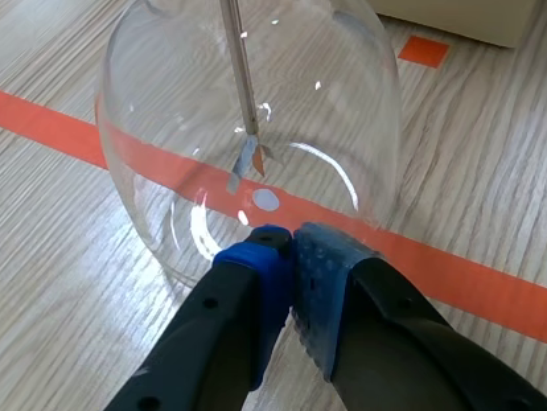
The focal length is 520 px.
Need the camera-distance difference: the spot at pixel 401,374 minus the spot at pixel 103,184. -128 millimetres
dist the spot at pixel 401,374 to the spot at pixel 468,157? 144 millimetres
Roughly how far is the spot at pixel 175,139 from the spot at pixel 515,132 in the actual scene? 155 millimetres
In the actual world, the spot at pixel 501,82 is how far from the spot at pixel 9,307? 229 millimetres
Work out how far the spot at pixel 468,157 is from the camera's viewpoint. 216 millimetres
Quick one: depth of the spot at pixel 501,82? 241 millimetres
